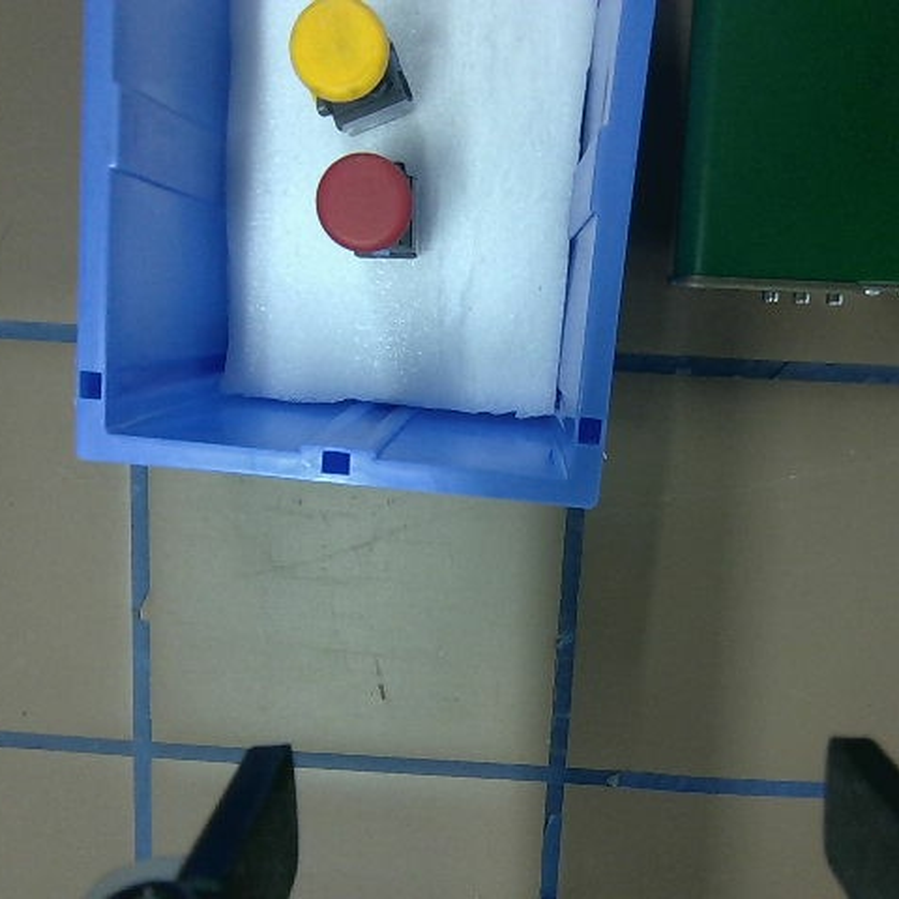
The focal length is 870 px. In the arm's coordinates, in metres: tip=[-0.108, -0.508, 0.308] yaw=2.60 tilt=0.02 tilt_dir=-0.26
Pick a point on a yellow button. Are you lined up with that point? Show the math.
Yellow button: pixel (338, 38)
Where the gripper would land: (523, 490)
Gap right in the picture ≈ -0.071 m
Gap up in the picture ≈ 0.196 m
Picture right, in the arm's axes = (cos(yaw), sin(yaw)) = (cos(2.60), sin(2.60)) = (-0.857, 0.516)
Picture up, in the arm's axes = (-sin(yaw), cos(yaw)) = (-0.516, -0.857)
Move = gap right · picture right + gap up · picture up = -0.071 · (-0.857, 0.516) + 0.196 · (-0.516, -0.857) = (-0.040, -0.205) m
New position = tip + move = (-0.108, -0.508) + (-0.040, -0.205) = (-0.148, -0.713) m
Length of the move = √((-0.040)² + (-0.205)²) = 0.209 m
Lined up (within 0.02 m)? 0.209 ≥ 0.02, so no
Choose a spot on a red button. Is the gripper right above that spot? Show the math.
Red button: pixel (362, 201)
Where the gripper would land: (523, 490)
Gap right in the picture ≈ -0.064 m
Gap up in the picture ≈ 0.135 m
Picture right, in the arm's axes = (cos(yaw), sin(yaw)) = (cos(2.60), sin(2.60)) = (-0.857, 0.516)
Picture up, in the arm's axes = (-sin(yaw), cos(yaw)) = (-0.516, -0.857)
Move = gap right · picture right + gap up · picture up = -0.064 · (-0.857, 0.516) + 0.135 · (-0.516, -0.857) = (-0.015, -0.149) m
New position = tip + move = (-0.108, -0.508) + (-0.015, -0.149) = (-0.123, -0.657) m
Length of the move = √((-0.015)² + (-0.149)²) = 0.150 m
Lined up (within 0.02 m)? 0.150 ≥ 0.02, so no
